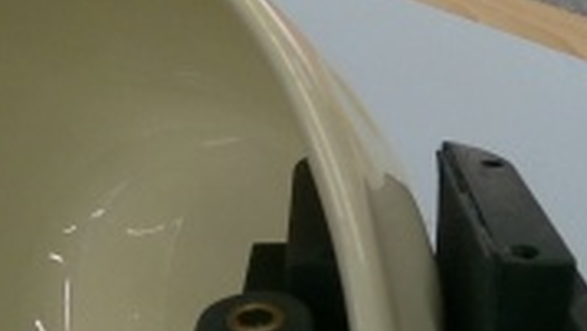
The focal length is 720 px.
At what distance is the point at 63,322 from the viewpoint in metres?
0.18

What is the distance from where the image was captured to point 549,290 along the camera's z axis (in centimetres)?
7.2

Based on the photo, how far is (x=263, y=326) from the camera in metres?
0.07

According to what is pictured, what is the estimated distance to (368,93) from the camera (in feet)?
1.20

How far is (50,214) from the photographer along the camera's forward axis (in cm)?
18.0

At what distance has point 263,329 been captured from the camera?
70 millimetres

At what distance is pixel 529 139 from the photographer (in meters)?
0.34

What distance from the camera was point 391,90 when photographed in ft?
1.21

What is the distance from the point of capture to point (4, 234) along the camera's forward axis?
0.588ft
